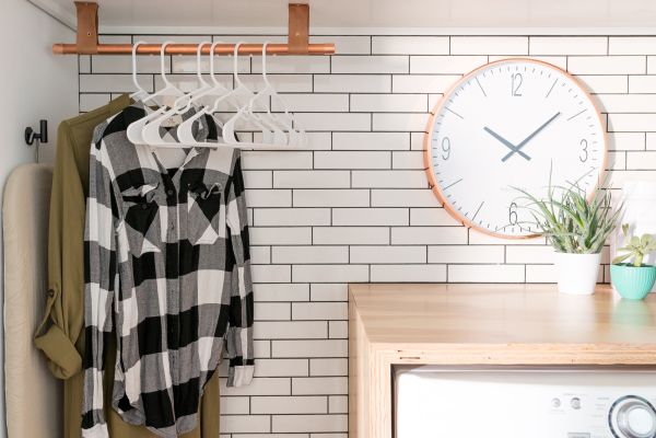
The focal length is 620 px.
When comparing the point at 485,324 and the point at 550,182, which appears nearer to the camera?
the point at 485,324

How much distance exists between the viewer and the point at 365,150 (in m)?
1.94

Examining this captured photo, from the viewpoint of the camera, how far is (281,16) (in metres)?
1.80

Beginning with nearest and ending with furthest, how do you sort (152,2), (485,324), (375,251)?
(485,324), (152,2), (375,251)

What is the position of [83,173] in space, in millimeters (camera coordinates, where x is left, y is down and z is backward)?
(652, -121, -1655)

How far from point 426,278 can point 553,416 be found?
77 centimetres

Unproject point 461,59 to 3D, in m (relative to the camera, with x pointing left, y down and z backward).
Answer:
(-0.42, -0.49, -1.93)

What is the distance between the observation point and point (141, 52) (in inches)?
65.7

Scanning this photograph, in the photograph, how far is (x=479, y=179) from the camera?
1.92 m

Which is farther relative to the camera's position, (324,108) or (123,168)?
(324,108)

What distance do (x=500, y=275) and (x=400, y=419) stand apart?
0.85 meters

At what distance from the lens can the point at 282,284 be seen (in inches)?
77.0

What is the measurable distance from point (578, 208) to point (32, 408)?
5.06 ft

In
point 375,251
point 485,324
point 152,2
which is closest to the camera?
point 485,324

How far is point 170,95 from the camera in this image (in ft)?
5.86

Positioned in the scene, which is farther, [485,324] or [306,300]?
[306,300]

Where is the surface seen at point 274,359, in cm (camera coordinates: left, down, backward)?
(17, 44, -196)

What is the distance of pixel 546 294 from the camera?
5.92ft

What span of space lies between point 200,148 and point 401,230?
67 cm

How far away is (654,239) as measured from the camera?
1848 millimetres

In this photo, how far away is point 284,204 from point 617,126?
1.06 m

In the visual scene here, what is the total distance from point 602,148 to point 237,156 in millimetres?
1115

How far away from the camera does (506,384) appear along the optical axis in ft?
4.07
